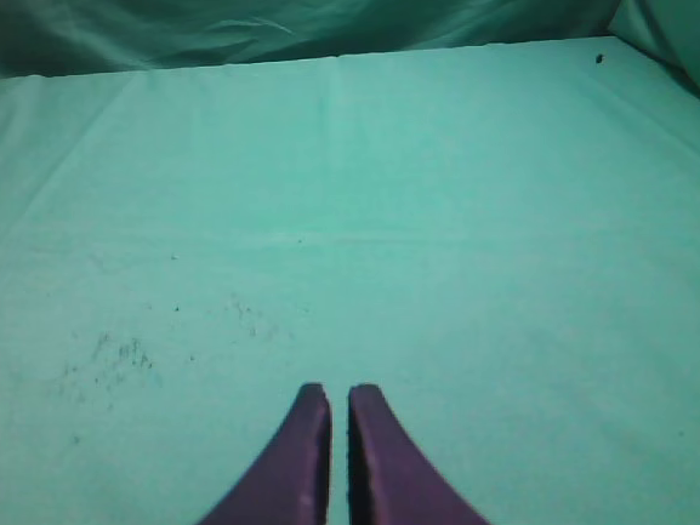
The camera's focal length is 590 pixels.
Report the depth value at the spot at pixel <637, 468>. [m] Return JSON. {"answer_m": 0.257}
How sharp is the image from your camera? It is rather soft and slightly blurry, with little fine detail.
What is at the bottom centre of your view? Two dark gripper fingers
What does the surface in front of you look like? It is a mostly bare, green-teal surface that looks covered in cloth, with some dark marks on it.
From the camera, how far is the spot at pixel <587, 193>? [m] Return JSON. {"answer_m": 0.417}
